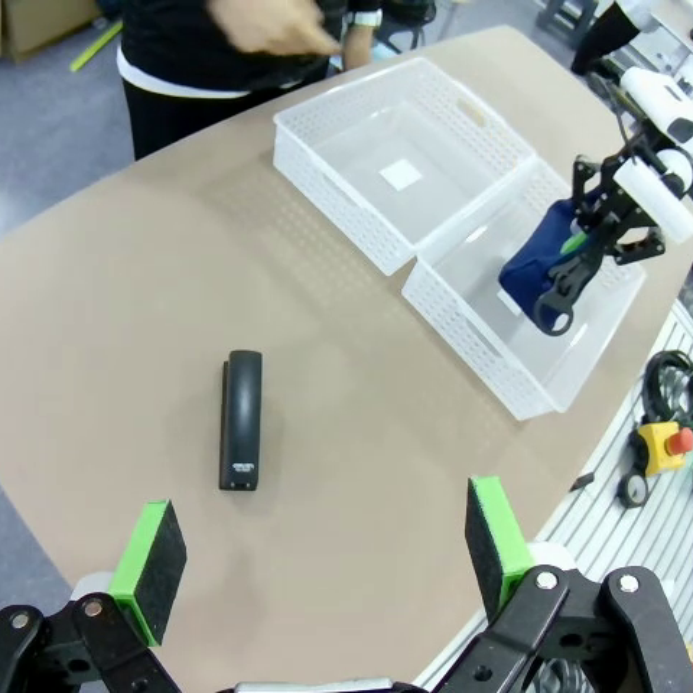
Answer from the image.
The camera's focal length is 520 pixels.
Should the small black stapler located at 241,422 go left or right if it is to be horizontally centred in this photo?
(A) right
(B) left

A

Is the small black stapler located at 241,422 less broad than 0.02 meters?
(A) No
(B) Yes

A

